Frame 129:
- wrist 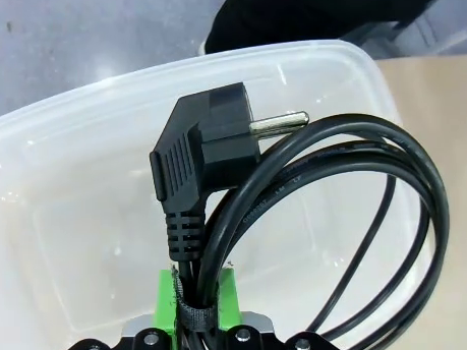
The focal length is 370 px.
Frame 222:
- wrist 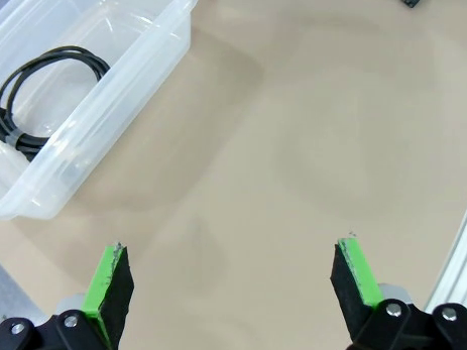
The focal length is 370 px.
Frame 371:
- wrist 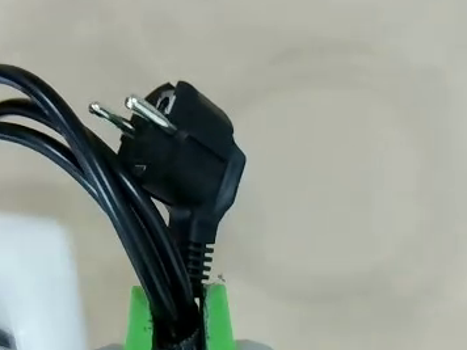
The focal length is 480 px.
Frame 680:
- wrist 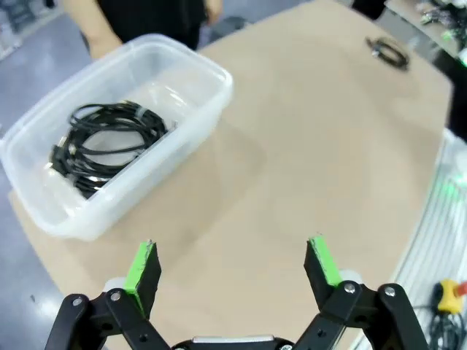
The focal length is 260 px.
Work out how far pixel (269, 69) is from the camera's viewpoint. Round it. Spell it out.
Fifty-five centimetres.
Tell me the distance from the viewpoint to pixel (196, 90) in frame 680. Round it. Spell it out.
Forty-three centimetres.
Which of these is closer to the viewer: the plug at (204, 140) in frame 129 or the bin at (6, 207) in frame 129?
The plug.
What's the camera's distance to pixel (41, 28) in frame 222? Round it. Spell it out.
Forty-two centimetres.
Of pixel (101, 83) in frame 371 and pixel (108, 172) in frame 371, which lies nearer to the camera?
Pixel (108, 172) in frame 371.
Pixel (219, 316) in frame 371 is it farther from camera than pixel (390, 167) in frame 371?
No.
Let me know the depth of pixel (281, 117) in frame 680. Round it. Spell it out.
Forty-nine centimetres.
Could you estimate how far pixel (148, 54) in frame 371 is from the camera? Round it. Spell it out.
Thirty centimetres.
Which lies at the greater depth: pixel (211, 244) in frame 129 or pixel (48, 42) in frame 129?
Pixel (48, 42) in frame 129.
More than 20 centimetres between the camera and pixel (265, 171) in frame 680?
Yes.
